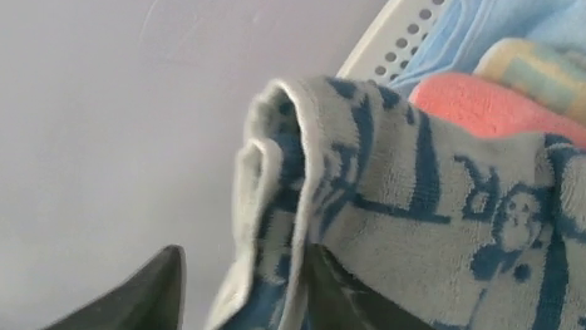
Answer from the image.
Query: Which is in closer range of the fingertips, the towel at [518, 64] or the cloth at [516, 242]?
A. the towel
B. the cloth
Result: B. the cloth
